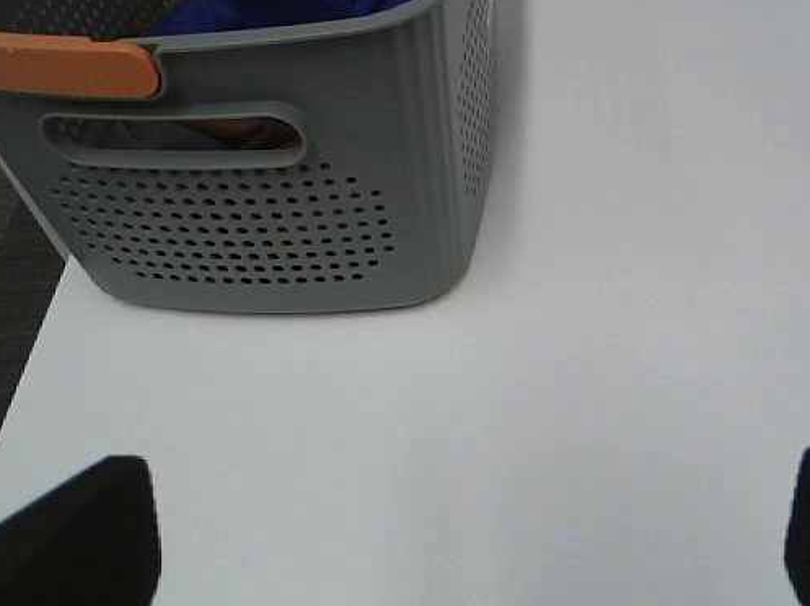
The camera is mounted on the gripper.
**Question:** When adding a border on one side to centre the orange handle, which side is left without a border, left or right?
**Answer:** right

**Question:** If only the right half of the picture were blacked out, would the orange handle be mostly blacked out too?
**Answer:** no

